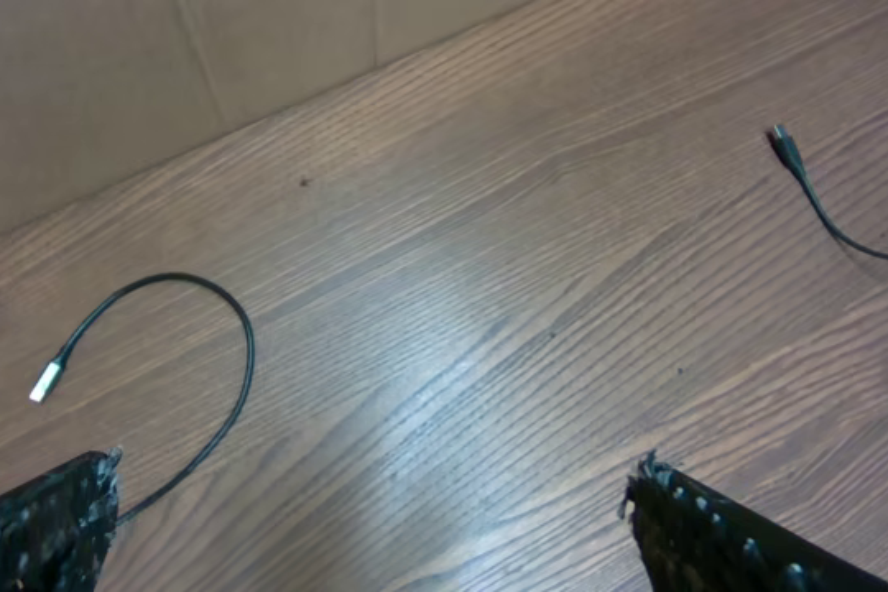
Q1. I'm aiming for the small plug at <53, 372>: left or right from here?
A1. left

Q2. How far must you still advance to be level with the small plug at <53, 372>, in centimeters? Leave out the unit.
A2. 25.9

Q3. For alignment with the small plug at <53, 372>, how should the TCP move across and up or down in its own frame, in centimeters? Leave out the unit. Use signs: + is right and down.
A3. (-24.5, 15.3)

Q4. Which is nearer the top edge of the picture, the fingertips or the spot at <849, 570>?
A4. the fingertips

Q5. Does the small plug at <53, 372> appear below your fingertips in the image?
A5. no

